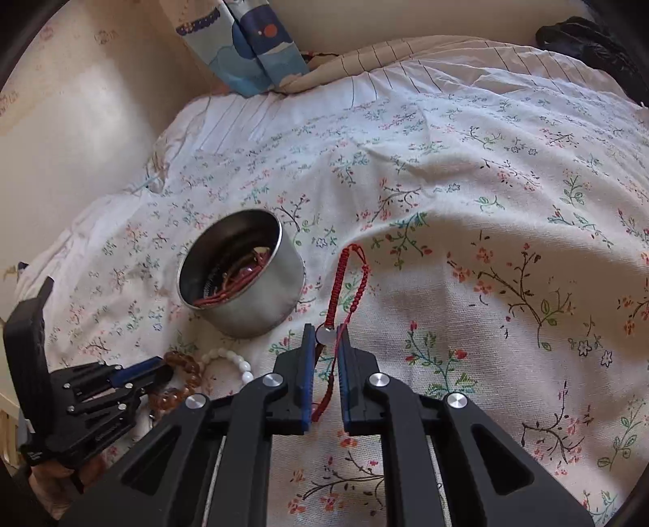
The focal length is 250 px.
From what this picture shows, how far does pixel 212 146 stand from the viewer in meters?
0.574

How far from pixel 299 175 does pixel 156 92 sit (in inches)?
40.04

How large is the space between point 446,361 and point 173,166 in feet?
2.363

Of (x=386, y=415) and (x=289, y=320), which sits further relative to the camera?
(x=289, y=320)

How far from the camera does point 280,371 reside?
3.52 inches

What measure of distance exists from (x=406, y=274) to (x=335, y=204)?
4.25 inches

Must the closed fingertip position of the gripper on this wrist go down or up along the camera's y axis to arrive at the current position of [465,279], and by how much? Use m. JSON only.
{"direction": "up", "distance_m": 0.032}

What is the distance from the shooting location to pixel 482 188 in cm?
15.2

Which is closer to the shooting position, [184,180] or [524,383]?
[524,383]

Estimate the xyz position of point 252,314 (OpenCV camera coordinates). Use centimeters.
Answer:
(-5.1, 2.9, 16.6)

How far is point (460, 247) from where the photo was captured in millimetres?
129

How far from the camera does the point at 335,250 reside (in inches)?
8.11

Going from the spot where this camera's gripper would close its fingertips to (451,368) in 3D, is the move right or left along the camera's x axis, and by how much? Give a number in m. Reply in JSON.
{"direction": "right", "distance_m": 0.061}

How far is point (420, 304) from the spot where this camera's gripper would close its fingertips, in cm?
5.6

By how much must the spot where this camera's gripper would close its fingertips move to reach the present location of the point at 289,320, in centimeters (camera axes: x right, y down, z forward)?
(-2.9, -0.1, 5.4)

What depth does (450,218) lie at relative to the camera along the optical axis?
13.4 cm

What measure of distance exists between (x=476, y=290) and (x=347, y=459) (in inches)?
4.45

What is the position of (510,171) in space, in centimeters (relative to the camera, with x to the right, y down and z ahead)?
(14.2, -7.8, 14.3)

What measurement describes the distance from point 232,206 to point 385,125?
241 millimetres

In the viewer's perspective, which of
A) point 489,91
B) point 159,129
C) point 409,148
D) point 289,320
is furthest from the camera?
point 159,129

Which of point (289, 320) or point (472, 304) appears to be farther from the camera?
point (289, 320)

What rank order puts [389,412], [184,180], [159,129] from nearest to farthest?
[389,412]
[184,180]
[159,129]

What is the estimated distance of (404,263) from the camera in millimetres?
155

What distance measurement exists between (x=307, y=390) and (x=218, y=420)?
0.105 feet

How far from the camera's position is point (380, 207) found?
0.195 m

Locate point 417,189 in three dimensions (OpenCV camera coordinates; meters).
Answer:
(0.071, -0.065, 0.179)

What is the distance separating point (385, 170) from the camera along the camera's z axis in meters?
0.204
